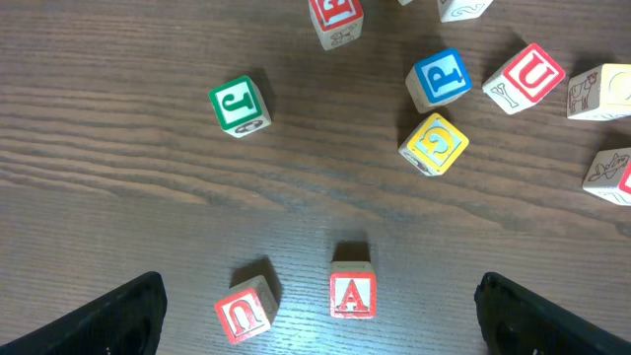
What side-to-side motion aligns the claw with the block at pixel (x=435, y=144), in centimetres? 7.6 centimetres right
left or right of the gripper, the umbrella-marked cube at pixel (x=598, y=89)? right
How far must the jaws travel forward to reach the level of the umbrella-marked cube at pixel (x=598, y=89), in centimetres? about 13.8 centimetres
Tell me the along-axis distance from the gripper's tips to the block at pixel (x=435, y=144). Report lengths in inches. about 4.9 inches
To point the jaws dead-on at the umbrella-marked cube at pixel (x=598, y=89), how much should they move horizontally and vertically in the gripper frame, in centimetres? 18.1 centimetres right, 3.4 centimetres up
